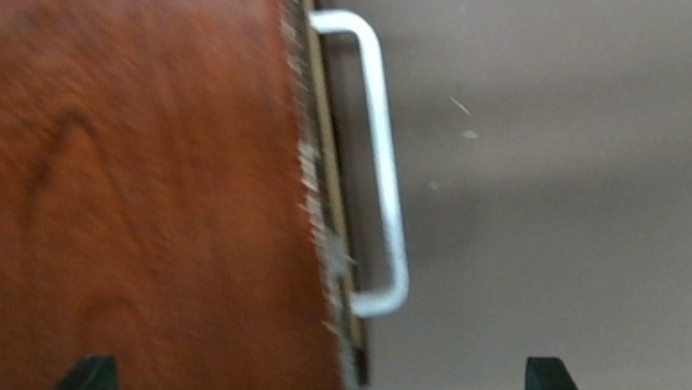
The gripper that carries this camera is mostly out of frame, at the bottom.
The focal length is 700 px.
Q1. Moving forward 10 cm along where it's aimed, does the hand stay short of the handle? Answer in JSON.
A1. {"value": true}

Q2. Looking at the image, how far left or right of the fingertips is the handle? I need it in cm. Answer in JSON. Positive means right.
A2. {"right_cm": 1.9}

